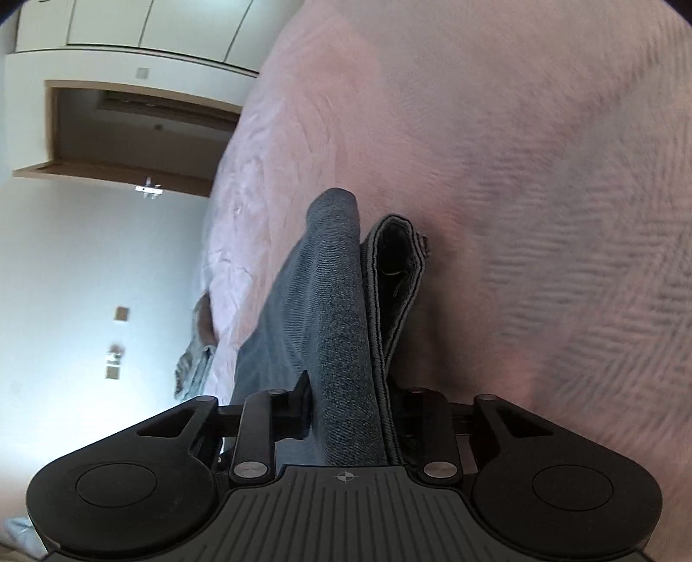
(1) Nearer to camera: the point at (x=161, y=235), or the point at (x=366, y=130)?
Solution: The point at (x=366, y=130).
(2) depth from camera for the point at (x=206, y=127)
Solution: Roughly 2.81 metres.
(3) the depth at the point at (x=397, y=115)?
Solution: Roughly 0.23 metres.
